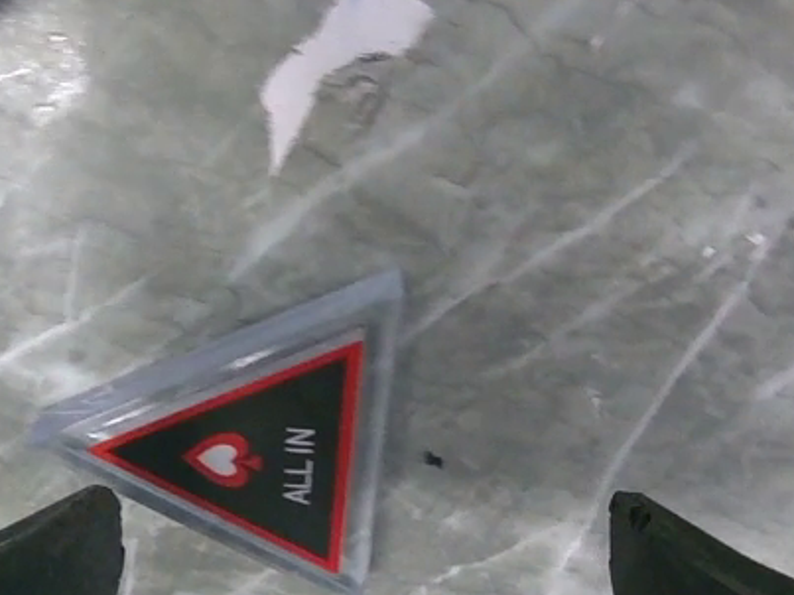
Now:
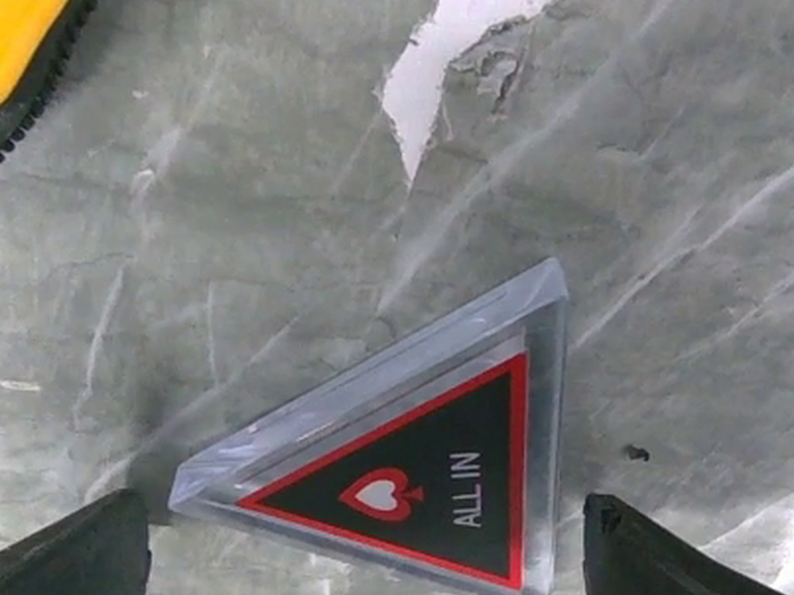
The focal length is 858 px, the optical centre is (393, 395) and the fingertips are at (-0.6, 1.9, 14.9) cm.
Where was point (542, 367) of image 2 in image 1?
[373, 361]
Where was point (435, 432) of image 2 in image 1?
[276, 405]
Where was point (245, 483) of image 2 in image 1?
[100, 432]
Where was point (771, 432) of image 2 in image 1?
[547, 461]
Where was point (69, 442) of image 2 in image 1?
out of view
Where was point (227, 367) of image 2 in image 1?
[82, 305]
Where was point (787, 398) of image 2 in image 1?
[562, 432]
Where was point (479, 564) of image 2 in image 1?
[304, 544]
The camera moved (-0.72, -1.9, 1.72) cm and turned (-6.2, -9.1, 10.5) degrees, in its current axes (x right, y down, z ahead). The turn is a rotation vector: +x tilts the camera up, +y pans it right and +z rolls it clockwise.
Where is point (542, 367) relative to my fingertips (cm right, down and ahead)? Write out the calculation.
Same point in image 1: (373, 361)
Lens distortion: small
Without the rotation = (373, 361) rotated by (6.2, 9.1, -10.5) degrees = (495, 259)
Parallax in y = 259 − 367 = -108 px
Pixels from centre = 259 − 395 = -136 px
Depth = (focal length × move down − pixels from centre × move ahead) ÷ parallax = (858 × (-1.9) − (-136) × 1.72) ÷ (-108) = (-1630.2 − (-233.92)) ÷ (-108) = -1396.28 ÷ (-108) = 12.9 cm
Right of the camera = (x − centre x) × depth ÷ focal length = (542 − 393) × 12.9 ÷ 858 = 2.2 cm
Down from the camera = (y − centre y) × depth ÷ focal length = (367 − 395) × 12.9 ÷ 858 = -0.4 cm
From the fingertips = (right, down, depth) − fingertips = (2.2, -0.4, 12.9) − (-0.6, 1.9, 14.9) = (2.8, -2.3, -2.0) cm
Between the fingers? no
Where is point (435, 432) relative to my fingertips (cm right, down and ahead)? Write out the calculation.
Same point in image 1: (276, 405)
Lens distortion: small
Without the rotation = (276, 405) rotated by (6.2, 9.1, -10.5) degrees = (407, 321)
Parallax in y = 321 − 432 = -111 px
Pixels from centre = 321 − 395 = -74 px
Depth = (focal length × move down − pixels from centre × move ahead) ÷ parallax = (858 × (-1.9) − (-74) × 1.72) ÷ (-111) = (-1630.2 − (-127.28)) ÷ (-111) = -1502.92 ÷ (-111) = 13.5 cm
Right of the camera = (x − centre x) × depth ÷ focal length = (435 − 393) × 13.5 ÷ 858 = 0.7 cm
Down from the camera = (y − centre y) × depth ÷ focal length = (432 − 395) × 13.5 ÷ 858 = 0.6 cm
From the fingertips = (right, down, depth) − fingertips = (0.7, 0.6, 13.5) − (-0.6, 1.9, 14.9) = (1.3, -1.3, -1.4) cm
Between the fingers? no
